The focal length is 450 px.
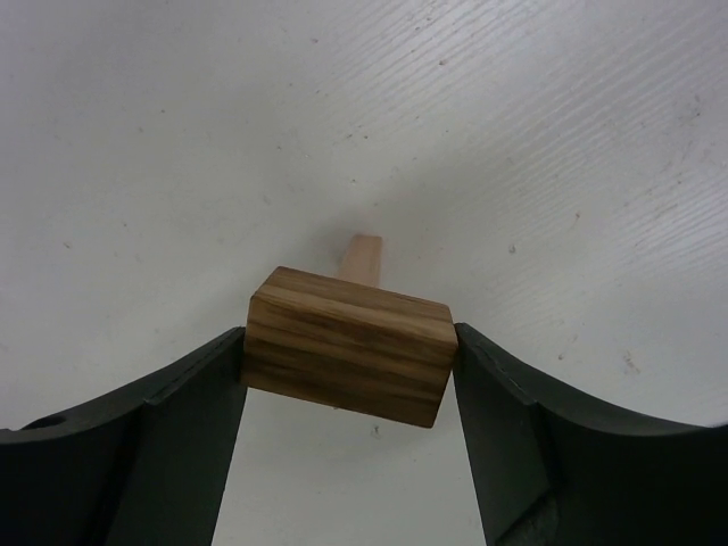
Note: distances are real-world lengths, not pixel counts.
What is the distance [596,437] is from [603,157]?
178mm

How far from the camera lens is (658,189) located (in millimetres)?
199

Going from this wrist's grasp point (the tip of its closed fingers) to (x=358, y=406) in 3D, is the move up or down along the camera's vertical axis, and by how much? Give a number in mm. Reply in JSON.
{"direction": "down", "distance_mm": 19}

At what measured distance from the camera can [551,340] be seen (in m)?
0.228

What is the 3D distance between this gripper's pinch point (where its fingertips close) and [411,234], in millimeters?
86

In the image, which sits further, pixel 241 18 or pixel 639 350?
pixel 639 350

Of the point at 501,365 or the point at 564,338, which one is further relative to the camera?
the point at 564,338

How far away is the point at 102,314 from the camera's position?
0.259m

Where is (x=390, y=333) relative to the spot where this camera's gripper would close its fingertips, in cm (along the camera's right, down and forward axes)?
(1.2, -0.3, -2.4)

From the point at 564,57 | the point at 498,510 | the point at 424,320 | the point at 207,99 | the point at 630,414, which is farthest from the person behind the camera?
the point at 207,99

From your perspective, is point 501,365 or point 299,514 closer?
point 501,365

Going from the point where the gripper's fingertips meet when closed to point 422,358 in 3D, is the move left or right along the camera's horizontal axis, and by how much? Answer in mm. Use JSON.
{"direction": "right", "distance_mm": 21}

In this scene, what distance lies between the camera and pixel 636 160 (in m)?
0.196

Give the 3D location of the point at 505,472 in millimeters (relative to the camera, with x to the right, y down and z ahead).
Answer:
(28, 40, 90)

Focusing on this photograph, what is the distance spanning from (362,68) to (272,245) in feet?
0.311

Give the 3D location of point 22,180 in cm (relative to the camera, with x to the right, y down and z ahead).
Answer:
(-18.4, -5.1, 23.8)

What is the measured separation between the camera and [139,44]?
0.208m

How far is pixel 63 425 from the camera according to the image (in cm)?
7.0

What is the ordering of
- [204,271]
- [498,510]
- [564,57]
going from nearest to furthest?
[498,510]
[564,57]
[204,271]

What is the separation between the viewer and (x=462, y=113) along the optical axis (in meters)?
0.199

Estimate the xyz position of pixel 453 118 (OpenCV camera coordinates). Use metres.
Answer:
(0.039, -0.070, 0.201)

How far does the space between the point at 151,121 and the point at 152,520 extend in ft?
0.638

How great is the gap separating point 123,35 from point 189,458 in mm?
202

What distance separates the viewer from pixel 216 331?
25.2cm

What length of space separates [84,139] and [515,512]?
9.86 inches

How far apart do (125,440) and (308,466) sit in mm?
221

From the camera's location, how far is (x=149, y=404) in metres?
0.083
